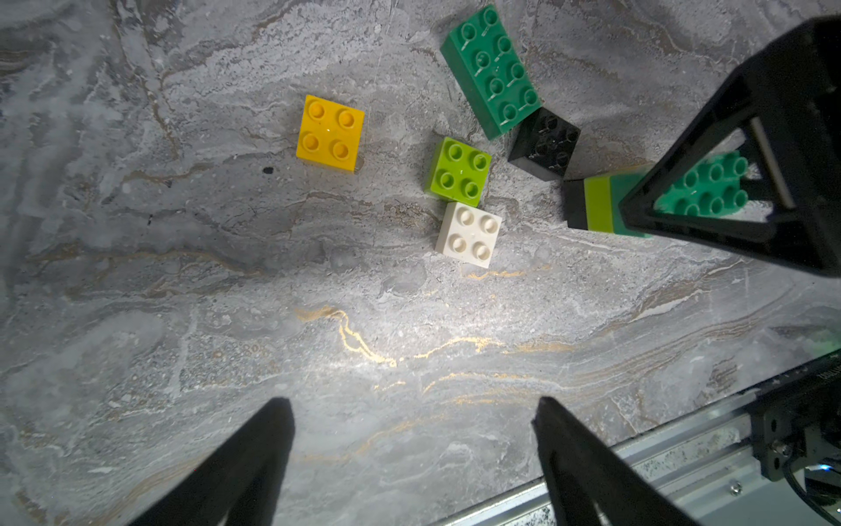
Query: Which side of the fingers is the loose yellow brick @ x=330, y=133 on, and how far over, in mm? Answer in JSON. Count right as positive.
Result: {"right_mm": -46}
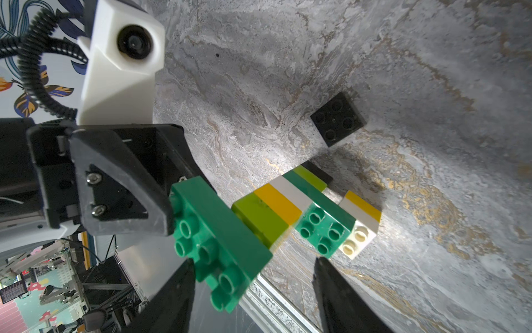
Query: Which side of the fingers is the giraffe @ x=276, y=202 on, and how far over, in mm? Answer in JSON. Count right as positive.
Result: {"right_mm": 12}
